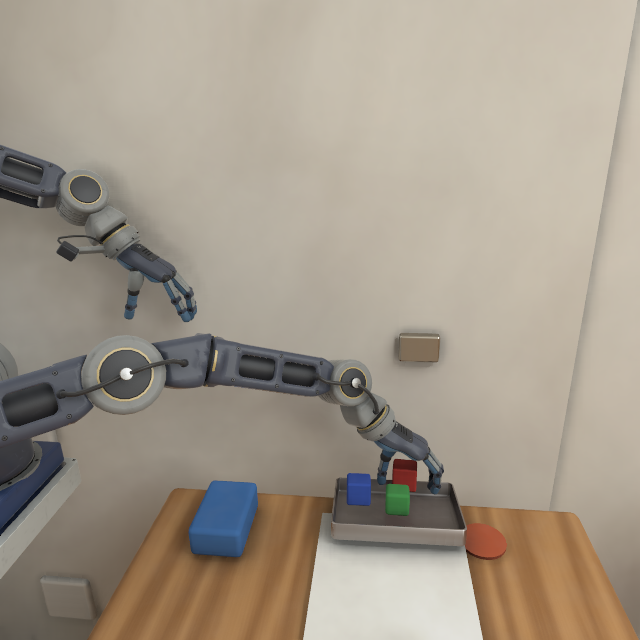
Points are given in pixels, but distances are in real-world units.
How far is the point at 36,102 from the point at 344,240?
1.784 ft

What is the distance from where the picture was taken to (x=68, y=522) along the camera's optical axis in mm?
1163

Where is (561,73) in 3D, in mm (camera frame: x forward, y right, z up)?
(748, 345, 352)

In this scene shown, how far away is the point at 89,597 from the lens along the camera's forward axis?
4.022ft

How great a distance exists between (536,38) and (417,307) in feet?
1.409

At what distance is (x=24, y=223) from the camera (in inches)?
36.25

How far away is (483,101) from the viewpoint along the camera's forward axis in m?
0.772

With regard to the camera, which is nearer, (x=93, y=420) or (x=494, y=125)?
(x=494, y=125)

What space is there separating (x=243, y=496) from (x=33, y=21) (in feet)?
2.637

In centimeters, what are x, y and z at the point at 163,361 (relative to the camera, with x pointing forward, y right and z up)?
(65.7, -19.6, -5.2)

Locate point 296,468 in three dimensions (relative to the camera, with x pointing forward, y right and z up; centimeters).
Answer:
(104.3, -4.7, -29.6)

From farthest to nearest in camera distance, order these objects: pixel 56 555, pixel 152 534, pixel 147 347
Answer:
pixel 56 555
pixel 152 534
pixel 147 347

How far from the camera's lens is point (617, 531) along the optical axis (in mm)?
1030

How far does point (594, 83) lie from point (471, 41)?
0.186 metres

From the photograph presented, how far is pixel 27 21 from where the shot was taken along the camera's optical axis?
802 millimetres

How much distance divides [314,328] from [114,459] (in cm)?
52.2

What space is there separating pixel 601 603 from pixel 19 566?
4.006 feet

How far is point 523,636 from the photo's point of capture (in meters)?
0.657

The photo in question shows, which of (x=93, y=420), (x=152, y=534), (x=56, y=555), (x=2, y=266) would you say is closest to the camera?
(x=152, y=534)

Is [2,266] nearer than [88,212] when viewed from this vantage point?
No

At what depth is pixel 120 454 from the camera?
3.541 ft

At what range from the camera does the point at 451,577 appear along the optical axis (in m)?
0.731

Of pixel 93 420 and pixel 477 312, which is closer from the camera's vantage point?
pixel 477 312
